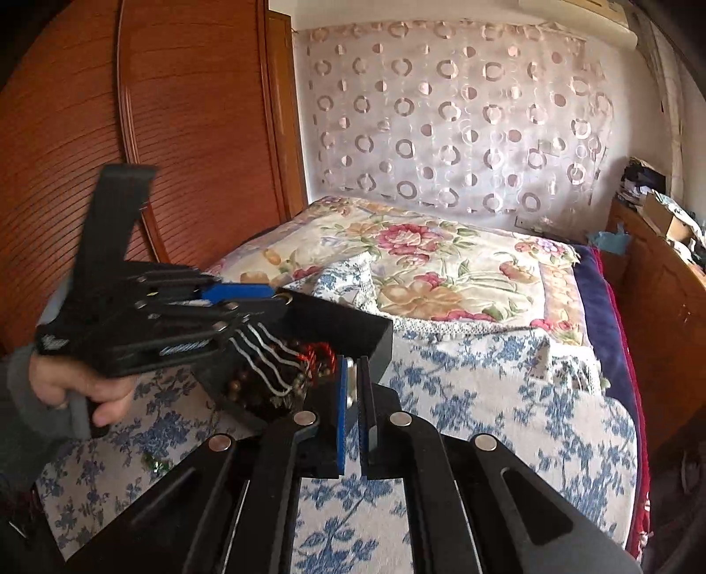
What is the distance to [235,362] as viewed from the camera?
24.0cm

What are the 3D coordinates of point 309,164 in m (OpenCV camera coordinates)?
(-0.363, -1.155, 2.140)

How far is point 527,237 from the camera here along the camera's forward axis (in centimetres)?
104.6

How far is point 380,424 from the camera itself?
0.259 feet

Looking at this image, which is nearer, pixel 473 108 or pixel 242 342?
pixel 242 342

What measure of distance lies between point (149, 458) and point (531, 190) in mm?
2133

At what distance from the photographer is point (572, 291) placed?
2.456 feet

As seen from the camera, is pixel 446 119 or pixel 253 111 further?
pixel 446 119

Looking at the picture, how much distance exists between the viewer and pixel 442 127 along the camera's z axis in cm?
152.3

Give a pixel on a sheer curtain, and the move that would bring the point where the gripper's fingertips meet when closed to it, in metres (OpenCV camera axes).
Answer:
(450, 119), offset (0.669, -1.242, 1.337)

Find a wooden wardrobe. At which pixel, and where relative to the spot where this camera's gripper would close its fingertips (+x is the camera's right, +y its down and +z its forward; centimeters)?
(155, 133), offset (-66.4, -59.1, 47.6)

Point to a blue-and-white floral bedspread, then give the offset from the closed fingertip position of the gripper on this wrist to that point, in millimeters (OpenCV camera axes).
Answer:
[508,420], offset (134, 69, 61)

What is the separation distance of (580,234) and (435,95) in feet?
4.660

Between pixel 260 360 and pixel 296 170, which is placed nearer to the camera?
pixel 260 360

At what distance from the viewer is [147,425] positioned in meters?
0.200

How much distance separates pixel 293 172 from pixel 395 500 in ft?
7.470

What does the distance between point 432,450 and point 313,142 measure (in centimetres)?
237.7

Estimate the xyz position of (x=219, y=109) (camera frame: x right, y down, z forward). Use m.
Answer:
(-0.531, -0.760, 0.804)

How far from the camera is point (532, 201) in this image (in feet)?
4.946

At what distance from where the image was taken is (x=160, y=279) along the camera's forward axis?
16.1cm
